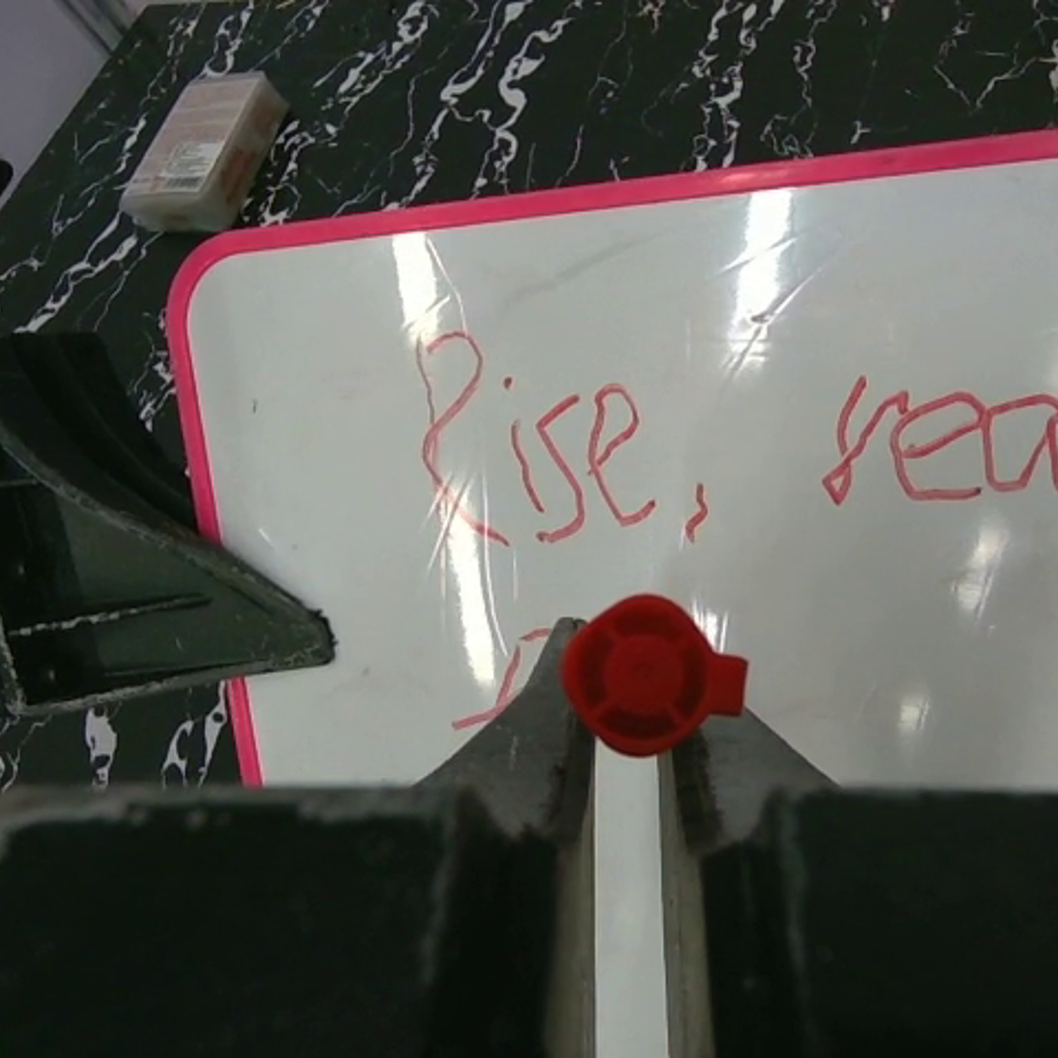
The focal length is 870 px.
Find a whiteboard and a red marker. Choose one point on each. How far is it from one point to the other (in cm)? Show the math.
Whiteboard: at (962, 424), depth ≈ 20.2 cm
Red marker: at (644, 677), depth ≈ 9.0 cm
Difference across the image ≈ 8.5 cm
Depth difference = 20.2 - 9.0 = 11.2 cm
Straight-line distance = √(difference across the image² + depth difference²) = √(8.5² + 11.2²) = 14.1 cm
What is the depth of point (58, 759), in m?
0.41
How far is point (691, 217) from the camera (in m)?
0.21
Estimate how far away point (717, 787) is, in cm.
7.9
